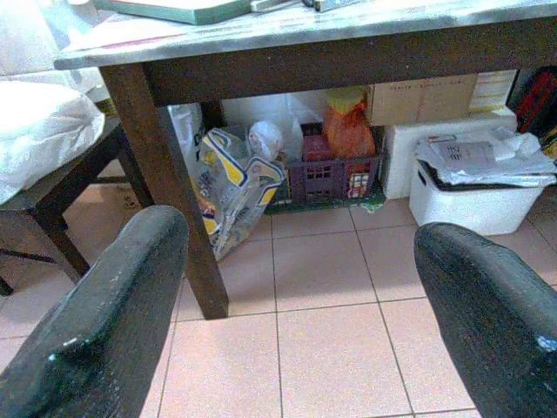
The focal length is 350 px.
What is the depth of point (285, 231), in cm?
110.8
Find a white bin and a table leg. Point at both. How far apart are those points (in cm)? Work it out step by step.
White bin: at (486, 211), depth ≈ 95.1 cm
Table leg: at (159, 158), depth ≈ 57.6 cm
Offset across the image ≈ 75.6 cm
Depth offset = 95.1 - 57.6 = 37.5 cm
Total distance = √(offset across the image² + depth offset²) = √(75.6² + 37.5²) = 84.4 cm
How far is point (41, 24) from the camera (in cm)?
97.9
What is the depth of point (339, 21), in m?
0.45
